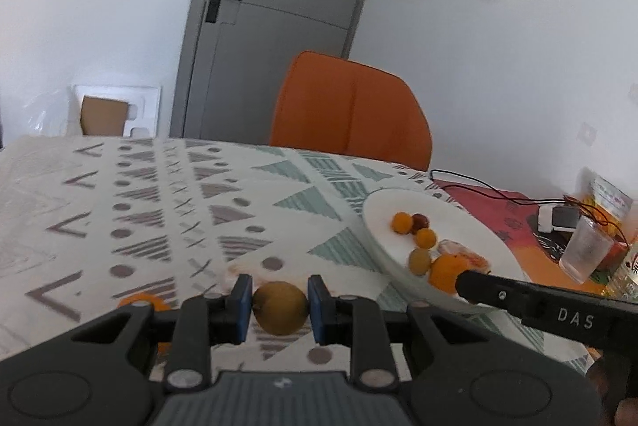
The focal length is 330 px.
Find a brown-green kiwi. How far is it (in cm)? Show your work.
Location: (280, 308)
Opposite edges: (280, 280), (280, 336)
Size in pixels = 336 − 280 = 56 px
Physical size ≈ 2.3 cm
Distance = focal length × physical size / size in pixels = 330 × 2.3 / 56 = 13.6 cm
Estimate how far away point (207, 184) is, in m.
0.36
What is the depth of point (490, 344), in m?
0.06
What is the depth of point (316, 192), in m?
0.41
